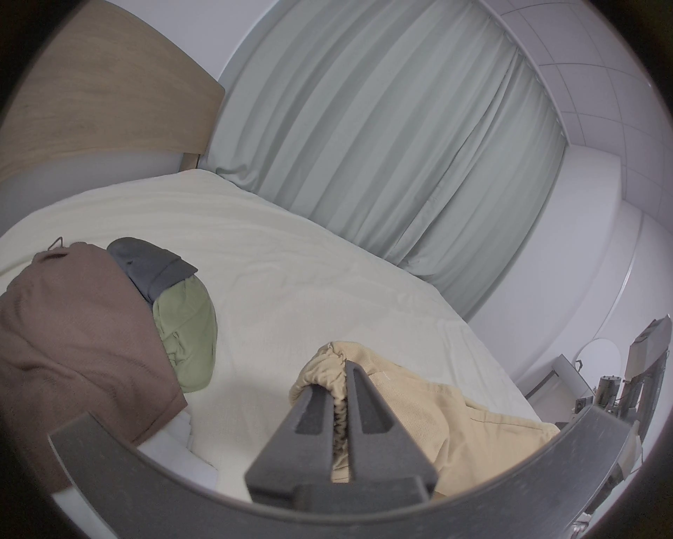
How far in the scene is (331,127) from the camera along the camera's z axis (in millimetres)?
846

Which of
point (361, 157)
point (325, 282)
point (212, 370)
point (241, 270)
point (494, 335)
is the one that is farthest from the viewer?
point (494, 335)

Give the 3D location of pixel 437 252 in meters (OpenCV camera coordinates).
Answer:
(0.806, -0.136, 1.324)

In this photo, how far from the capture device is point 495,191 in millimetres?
1115

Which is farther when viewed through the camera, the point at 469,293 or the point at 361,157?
the point at 469,293

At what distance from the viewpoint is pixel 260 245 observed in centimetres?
49.4

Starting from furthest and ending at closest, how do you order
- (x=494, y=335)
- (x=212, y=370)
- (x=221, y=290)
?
(x=494, y=335)
(x=221, y=290)
(x=212, y=370)

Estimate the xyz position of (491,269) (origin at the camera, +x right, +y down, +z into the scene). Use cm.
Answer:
(155.4, -0.6, 147.5)

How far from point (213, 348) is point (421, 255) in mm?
1429

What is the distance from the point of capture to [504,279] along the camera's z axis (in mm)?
1502

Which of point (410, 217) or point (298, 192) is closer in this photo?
point (298, 192)

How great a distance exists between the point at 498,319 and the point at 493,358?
101.0 centimetres

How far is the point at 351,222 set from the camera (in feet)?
3.852

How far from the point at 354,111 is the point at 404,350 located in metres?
1.154

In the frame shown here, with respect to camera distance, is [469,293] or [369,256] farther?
[469,293]

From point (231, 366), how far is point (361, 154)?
3.728 ft

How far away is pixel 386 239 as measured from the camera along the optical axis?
1.286 metres

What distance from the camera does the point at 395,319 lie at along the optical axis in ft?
1.841

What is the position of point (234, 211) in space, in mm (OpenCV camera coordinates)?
(-370, -213, 592)

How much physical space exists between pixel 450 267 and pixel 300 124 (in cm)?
155.2

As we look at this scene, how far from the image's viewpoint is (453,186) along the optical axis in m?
1.056

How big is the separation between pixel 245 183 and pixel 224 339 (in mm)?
1003

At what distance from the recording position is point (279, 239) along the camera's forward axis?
60.7 centimetres
